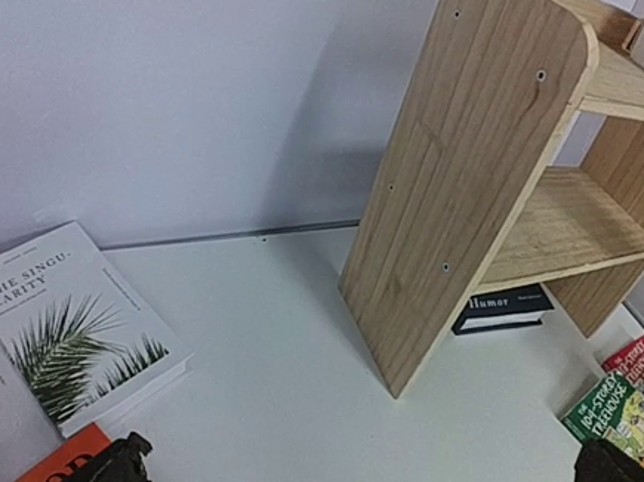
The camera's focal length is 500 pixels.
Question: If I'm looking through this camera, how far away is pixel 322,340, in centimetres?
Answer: 65.6 cm.

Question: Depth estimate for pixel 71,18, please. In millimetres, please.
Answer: 467 mm.

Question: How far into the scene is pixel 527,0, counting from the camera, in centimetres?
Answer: 35.4 cm.

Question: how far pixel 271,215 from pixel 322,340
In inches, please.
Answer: 9.4 in.

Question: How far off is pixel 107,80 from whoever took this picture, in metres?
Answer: 0.538 m.

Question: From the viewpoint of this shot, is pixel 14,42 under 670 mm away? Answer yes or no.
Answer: Yes.

